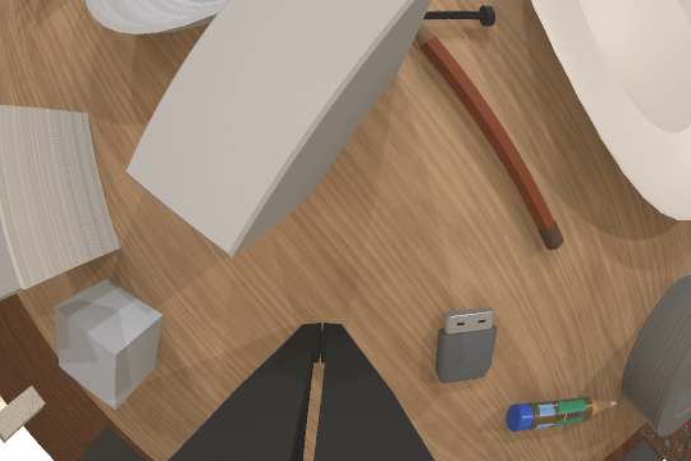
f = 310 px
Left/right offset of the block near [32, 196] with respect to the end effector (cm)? Left by 11.8 cm.
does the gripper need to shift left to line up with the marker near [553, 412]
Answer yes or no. No.
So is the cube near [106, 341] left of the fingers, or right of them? Left.
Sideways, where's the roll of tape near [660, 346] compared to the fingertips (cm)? Right by 20.8 cm.
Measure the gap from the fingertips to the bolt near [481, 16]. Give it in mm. 152 mm.
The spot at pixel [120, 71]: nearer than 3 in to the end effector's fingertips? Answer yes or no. No.
